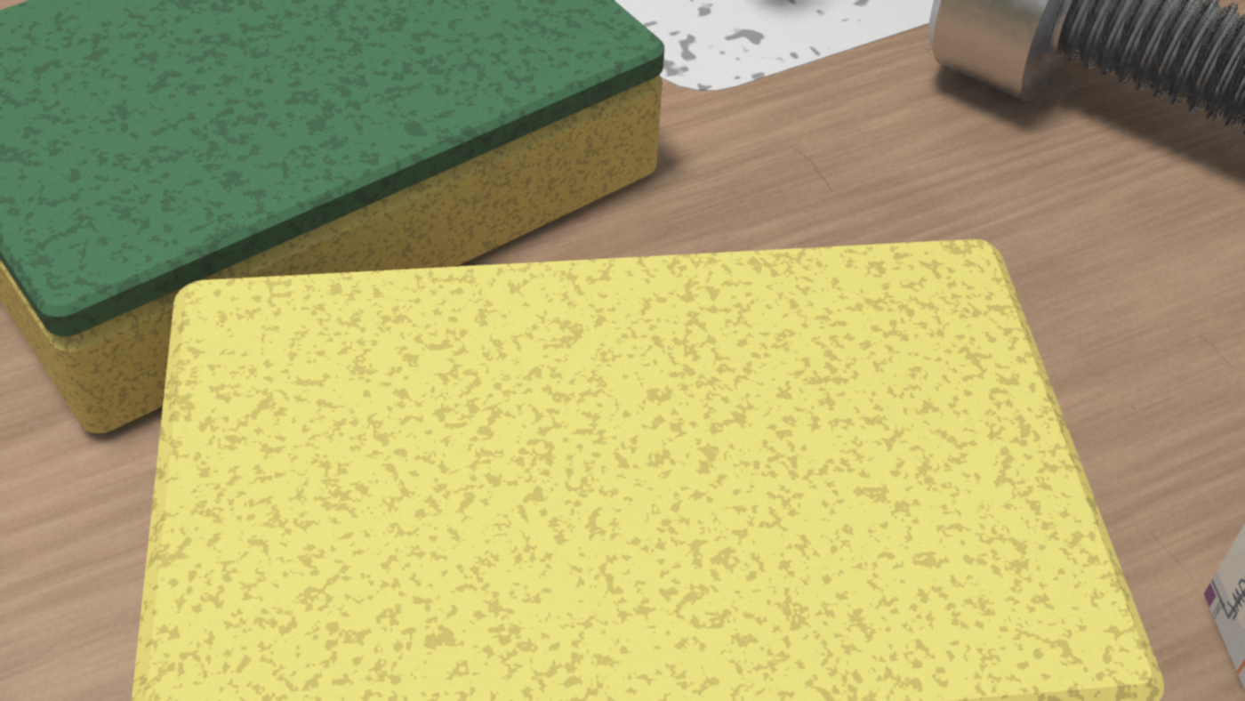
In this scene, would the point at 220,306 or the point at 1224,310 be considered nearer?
the point at 220,306

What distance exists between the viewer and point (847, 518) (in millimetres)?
185

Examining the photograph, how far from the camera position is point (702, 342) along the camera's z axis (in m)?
0.203

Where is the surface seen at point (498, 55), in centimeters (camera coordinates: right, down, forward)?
(-2.0, -4.7, 24.5)

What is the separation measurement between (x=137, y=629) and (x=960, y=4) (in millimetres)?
168

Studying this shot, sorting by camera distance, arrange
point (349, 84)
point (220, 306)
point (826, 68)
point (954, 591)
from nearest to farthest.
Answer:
point (954, 591) < point (220, 306) < point (349, 84) < point (826, 68)

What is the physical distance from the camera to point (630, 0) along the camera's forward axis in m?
0.302

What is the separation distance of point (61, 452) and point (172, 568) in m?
0.058

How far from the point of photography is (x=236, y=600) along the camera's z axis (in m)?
0.174

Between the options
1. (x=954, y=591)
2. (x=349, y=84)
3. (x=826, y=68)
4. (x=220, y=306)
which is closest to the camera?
(x=954, y=591)

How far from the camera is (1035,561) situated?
0.597ft

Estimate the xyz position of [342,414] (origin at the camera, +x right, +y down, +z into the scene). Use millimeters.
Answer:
(-35, 8, 193)

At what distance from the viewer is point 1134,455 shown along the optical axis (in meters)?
0.232

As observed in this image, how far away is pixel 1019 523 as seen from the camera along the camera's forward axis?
186 millimetres

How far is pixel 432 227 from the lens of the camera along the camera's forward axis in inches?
9.46

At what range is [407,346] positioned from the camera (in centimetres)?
20.0

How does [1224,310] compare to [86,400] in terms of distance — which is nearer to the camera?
[86,400]

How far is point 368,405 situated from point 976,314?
0.081 m

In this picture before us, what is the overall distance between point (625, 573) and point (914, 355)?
5.1 centimetres

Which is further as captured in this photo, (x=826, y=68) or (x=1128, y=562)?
(x=826, y=68)

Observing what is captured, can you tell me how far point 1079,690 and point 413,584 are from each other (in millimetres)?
75

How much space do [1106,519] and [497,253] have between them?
0.341 ft

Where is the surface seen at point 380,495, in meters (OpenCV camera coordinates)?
(-0.029, 0.017, 0.185)
